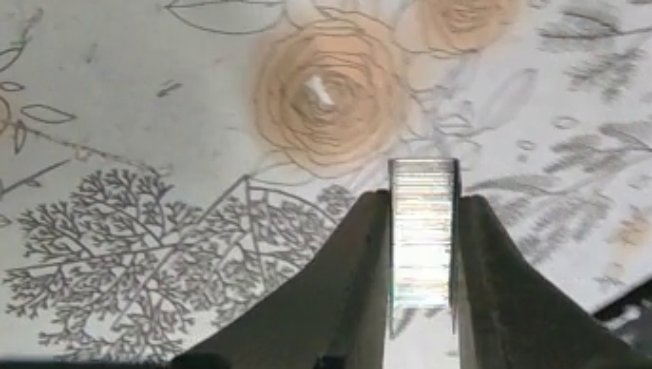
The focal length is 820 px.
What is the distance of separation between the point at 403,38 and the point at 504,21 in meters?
0.028

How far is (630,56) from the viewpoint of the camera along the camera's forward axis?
0.222 m

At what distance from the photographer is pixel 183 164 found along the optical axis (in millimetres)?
199

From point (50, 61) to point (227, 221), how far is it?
0.185 ft

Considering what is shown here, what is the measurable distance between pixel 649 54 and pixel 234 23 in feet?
0.389

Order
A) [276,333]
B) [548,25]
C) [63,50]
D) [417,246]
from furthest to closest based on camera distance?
[548,25]
[63,50]
[417,246]
[276,333]

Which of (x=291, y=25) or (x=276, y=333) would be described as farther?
(x=291, y=25)

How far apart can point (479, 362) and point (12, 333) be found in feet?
0.511

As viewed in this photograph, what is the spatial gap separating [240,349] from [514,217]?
0.164 meters

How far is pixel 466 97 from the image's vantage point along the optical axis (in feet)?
0.698

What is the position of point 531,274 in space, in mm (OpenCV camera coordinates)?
(26, 11, 101)

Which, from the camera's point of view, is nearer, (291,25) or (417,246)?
(417,246)

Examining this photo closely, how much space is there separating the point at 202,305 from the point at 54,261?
37mm

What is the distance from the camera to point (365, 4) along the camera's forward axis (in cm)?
19.5

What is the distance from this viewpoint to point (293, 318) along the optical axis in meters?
0.090

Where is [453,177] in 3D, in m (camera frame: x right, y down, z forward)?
(0.023, -0.001, 0.146)

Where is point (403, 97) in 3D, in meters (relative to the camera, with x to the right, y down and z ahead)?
(0.020, -0.022, 0.208)

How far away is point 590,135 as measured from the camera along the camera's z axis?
0.752ft

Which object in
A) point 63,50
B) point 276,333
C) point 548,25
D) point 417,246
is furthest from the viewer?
point 548,25

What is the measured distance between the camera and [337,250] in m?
0.114

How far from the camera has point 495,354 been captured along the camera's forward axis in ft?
0.254

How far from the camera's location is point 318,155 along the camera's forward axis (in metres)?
0.208

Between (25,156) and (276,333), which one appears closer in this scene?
(276,333)
